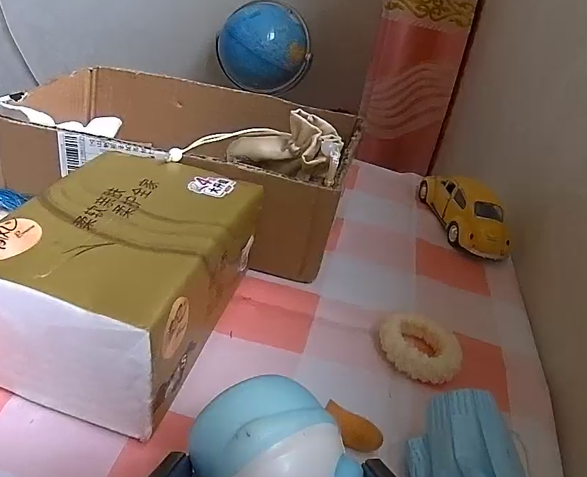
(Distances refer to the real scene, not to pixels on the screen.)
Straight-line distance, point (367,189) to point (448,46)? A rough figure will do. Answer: 50 centimeters
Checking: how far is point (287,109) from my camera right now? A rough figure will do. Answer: 39 centimeters
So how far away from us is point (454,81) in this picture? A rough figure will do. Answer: 84 centimeters
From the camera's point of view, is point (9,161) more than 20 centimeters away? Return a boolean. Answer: True
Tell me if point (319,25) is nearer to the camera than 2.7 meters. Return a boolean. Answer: True
